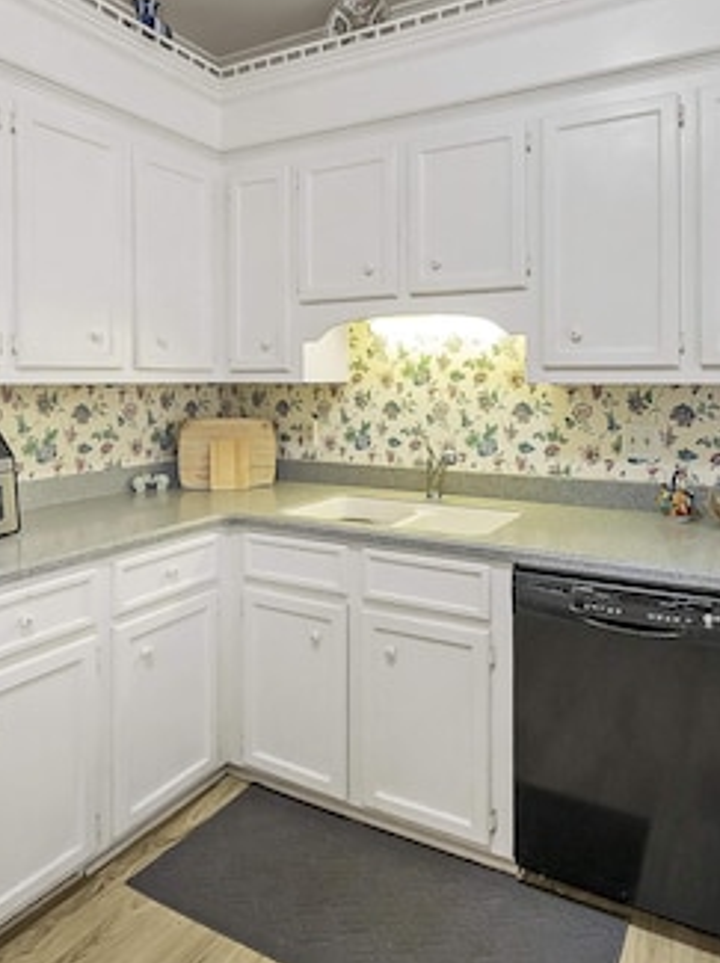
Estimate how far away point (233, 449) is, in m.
2.934
